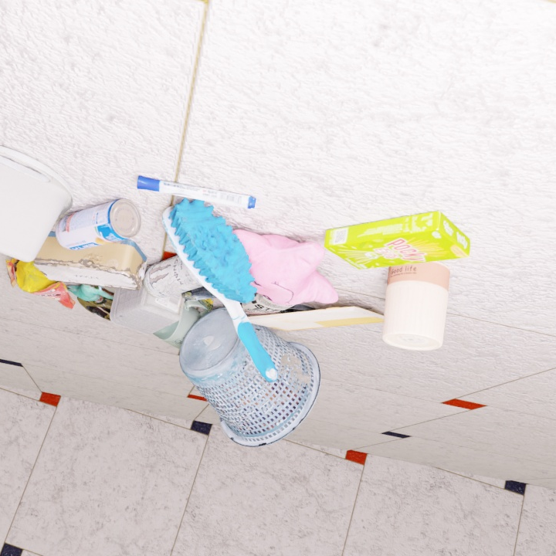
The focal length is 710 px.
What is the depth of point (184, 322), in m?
1.28
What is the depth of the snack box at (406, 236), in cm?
87.7
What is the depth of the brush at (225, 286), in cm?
95.4
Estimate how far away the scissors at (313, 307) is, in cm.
123.3
